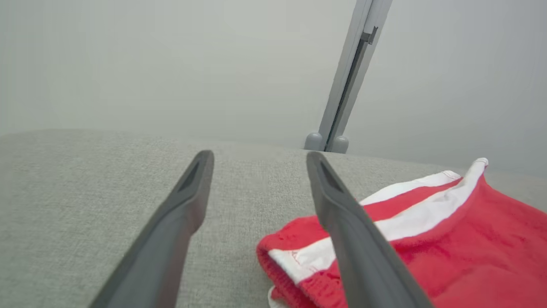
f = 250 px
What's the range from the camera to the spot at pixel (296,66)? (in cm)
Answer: It's roughly 53.3cm from the lens.
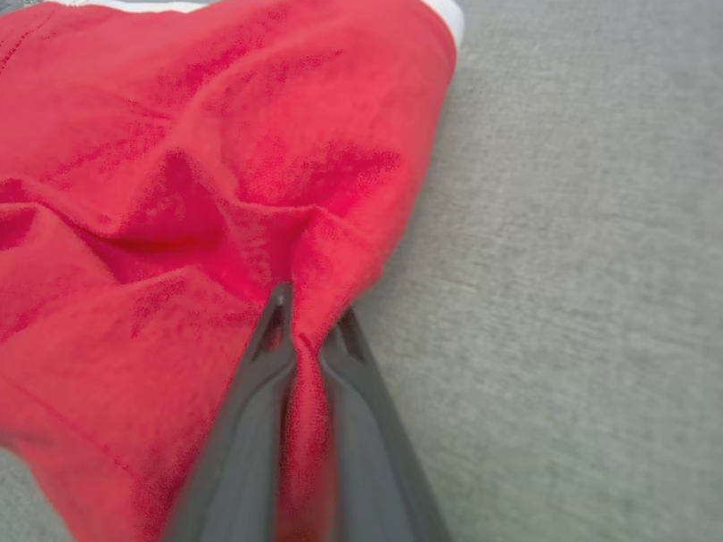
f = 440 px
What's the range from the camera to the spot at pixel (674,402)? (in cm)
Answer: It's roughly 9.3cm from the lens.
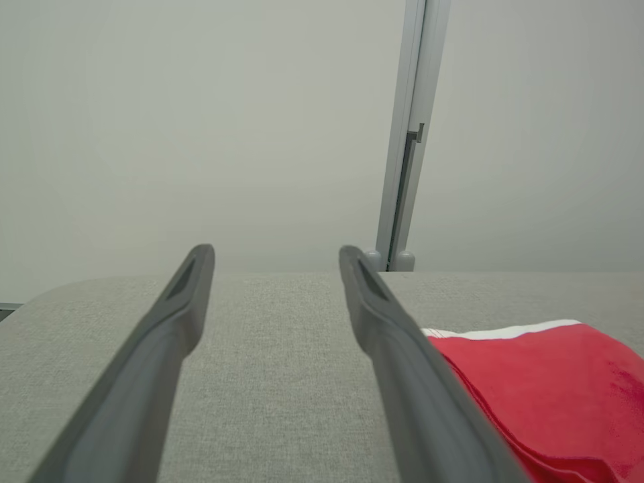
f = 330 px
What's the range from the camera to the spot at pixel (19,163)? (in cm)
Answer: It's roughly 58.7cm from the lens.
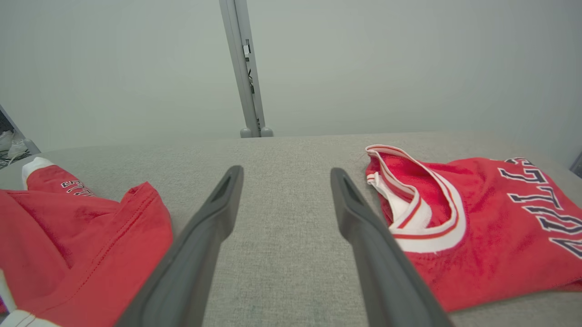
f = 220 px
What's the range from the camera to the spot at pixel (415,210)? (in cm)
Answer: It's roughly 18.2cm from the lens.
